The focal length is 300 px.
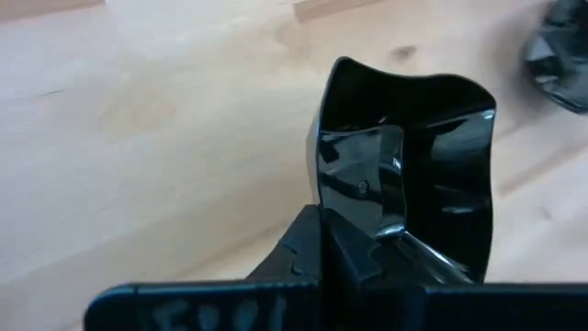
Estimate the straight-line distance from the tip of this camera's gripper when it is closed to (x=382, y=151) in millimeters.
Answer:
49

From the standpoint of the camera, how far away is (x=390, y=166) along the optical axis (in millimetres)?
138

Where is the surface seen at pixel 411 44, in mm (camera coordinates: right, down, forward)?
(78, -84, 202)

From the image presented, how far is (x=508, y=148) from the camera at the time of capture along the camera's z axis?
231 mm

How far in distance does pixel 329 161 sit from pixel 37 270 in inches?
5.81

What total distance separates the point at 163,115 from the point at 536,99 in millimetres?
279

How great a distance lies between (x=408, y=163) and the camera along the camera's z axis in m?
0.14

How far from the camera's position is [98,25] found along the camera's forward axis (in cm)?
14.6

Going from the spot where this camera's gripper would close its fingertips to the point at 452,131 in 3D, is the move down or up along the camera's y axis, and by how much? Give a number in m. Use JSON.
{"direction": "up", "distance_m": 0.035}

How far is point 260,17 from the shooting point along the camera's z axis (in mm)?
170

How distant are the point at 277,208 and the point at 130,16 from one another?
12.8cm

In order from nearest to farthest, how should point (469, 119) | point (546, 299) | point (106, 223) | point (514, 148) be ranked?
point (546, 299), point (469, 119), point (106, 223), point (514, 148)

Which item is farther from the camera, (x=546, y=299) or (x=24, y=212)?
(x=24, y=212)

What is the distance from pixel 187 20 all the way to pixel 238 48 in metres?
0.03

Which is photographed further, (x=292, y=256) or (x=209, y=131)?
(x=209, y=131)

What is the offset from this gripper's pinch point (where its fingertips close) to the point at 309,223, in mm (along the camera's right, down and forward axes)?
(-6, -2, -20)

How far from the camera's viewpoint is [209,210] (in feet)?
0.54

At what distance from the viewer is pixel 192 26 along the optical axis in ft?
0.52

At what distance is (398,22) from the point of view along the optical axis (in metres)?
0.20

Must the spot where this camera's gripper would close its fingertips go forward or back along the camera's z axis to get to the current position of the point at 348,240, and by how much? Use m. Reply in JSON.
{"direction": "back", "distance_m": 0.032}

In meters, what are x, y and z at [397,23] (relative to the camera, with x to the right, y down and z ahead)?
(0.068, -0.097, 0.198)

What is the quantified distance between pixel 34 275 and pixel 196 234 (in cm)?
7.5

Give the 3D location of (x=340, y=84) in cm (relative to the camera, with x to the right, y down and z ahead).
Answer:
(1.9, -3.6, 12.7)

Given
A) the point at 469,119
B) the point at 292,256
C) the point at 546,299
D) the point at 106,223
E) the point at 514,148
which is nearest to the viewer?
the point at 546,299

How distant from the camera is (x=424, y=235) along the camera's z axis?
0.13 m

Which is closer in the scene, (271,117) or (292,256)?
(292,256)
